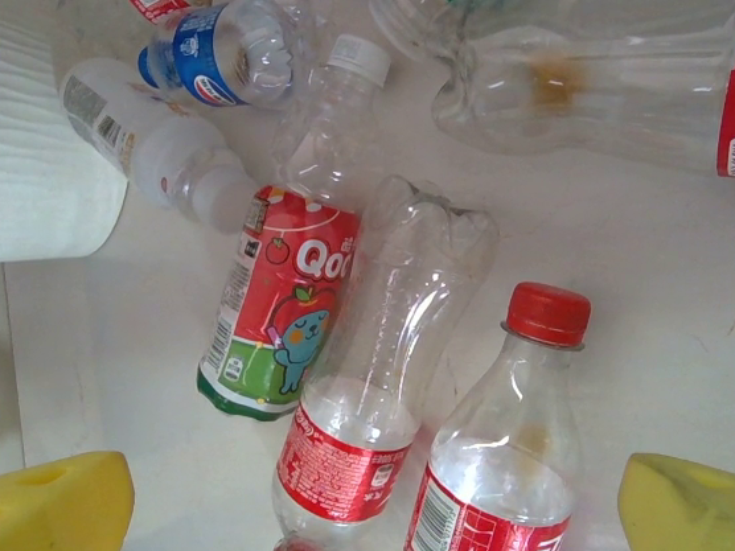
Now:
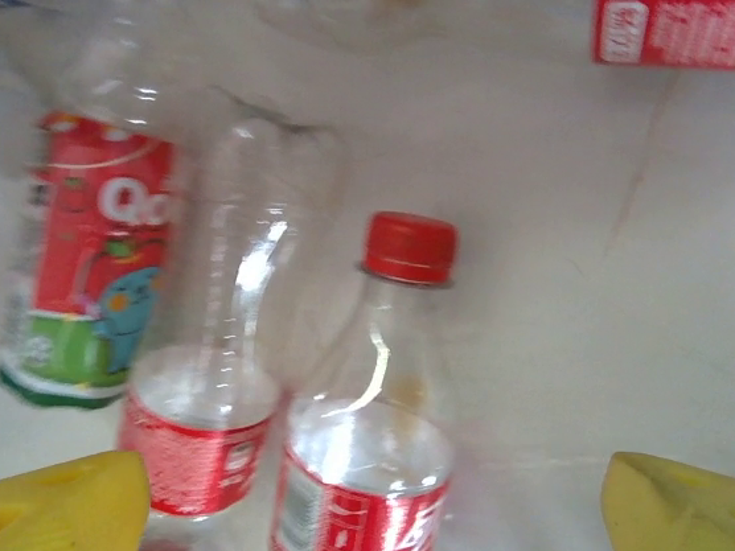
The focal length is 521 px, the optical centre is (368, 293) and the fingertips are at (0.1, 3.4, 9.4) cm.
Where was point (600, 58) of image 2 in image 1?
[725, 173]
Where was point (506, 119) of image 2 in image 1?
[640, 212]
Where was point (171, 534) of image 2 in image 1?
[317, 534]
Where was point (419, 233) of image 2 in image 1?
[556, 302]
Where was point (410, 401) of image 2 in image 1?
[536, 447]
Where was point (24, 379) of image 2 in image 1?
[220, 390]
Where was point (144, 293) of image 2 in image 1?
[314, 332]
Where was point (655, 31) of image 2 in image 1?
out of view
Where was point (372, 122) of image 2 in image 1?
[519, 207]
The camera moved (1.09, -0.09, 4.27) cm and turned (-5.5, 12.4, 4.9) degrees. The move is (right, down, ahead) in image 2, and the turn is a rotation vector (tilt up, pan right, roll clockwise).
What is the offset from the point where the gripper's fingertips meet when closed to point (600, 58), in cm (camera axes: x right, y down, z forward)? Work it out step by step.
Same point in image 1: (725, 173)
Lens distortion: small
Corrected for the turn = (725, 173) rotated by (5.5, -12.4, -4.9) degrees = (574, 112)
Parallax in y = 112 - 58 = 54 px
Pixels from centre = 112 - 293 = -181 px
Depth = (focal length * move down - pixels from centre * move ahead) / parallax = (521 * (-0.09) - (-181) * 4.27) / 54 = (-46.89 - (-772.87)) / 54 = 725.98 / 54 = 13.4 cm
Right of the camera = (x - centre x) * depth / focal length = (600 - 368) * 13.4 / 521 = 6.0 cm
Down from the camera = (y - centre y) * depth / focal length = (58 - 293) * 13.4 / 521 = -6.0 cm
Offset = (right, down, depth) - fingertips = (6.0, -6.0, 13.4) - (0.1, 3.4, 9.4) = (5.9, -9.4, 4.0) cm
Between the fingers? no
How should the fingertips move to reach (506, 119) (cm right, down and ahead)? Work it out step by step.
Same point in image 1: (640, 212)
Lens distortion: small
Corrected for the turn = (640, 212) rotated by (5.5, -12.4, -4.9) degrees = (504, 151)
Parallax in y = 151 - 119 = 32 px
Pixels from centre = 151 - 293 = -142 px
Depth = (focal length * move down - pixels from centre * move ahead) / parallax = (521 * (-0.09) - (-142) * 4.27) / 32 = (-46.89 - (-606.34)) / 32 = 559.45 / 32 = 17.5 cm
Right of the camera = (x - centre x) * depth / focal length = (506 - 368) * 17.5 / 521 = 4.6 cm
Down from the camera = (y - centre y) * depth / focal length = (119 - 293) * 17.5 / 521 = -5.8 cm
Offset = (right, down, depth) - fingertips = (4.6, -5.8, 17.5) - (0.1, 3.4, 9.4) = (4.5, -9.2, 8.1) cm
Between the fingers? no
